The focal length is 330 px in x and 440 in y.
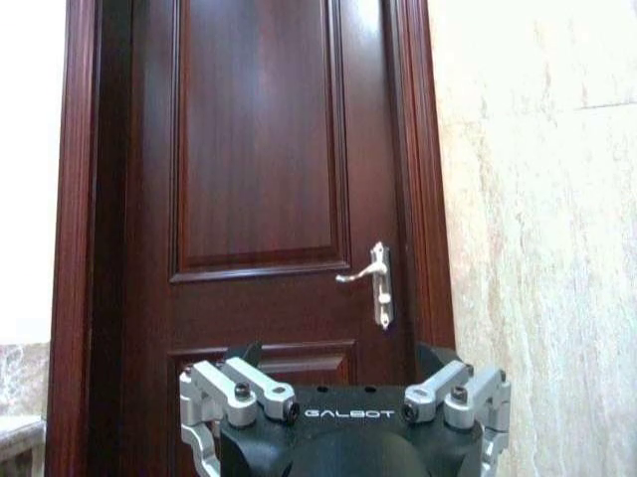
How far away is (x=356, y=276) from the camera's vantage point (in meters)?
0.715

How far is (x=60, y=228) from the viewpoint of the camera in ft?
2.367

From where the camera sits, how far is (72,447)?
0.665 meters

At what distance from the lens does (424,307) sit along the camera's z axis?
636 mm

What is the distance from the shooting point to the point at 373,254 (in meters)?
0.761

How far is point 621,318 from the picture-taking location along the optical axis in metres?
0.612

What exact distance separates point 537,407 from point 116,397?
2.994ft

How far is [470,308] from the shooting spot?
0.638m

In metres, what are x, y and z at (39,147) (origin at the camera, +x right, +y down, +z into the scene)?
(-0.675, -0.171, 0.764)

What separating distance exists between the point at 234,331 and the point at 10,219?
1.806ft

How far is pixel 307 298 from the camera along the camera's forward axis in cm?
77.1

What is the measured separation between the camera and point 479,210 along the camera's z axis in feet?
2.155

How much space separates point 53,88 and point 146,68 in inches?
8.44

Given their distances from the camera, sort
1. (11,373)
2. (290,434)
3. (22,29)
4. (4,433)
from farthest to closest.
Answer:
(22,29) > (11,373) > (4,433) > (290,434)

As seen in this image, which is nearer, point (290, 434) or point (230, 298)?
point (290, 434)

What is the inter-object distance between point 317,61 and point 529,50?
48.1 centimetres

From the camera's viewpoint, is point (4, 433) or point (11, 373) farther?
point (11, 373)

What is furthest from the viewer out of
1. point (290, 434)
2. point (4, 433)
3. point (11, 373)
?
point (11, 373)

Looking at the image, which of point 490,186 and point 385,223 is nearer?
point 490,186

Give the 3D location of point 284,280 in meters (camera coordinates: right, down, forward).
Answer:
(-0.093, 0.068, 0.781)

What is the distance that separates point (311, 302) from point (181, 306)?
32.1 centimetres

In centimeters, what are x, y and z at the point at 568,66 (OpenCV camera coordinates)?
(51.5, -27.8, 67.0)

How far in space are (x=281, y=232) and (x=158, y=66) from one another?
1.610ft
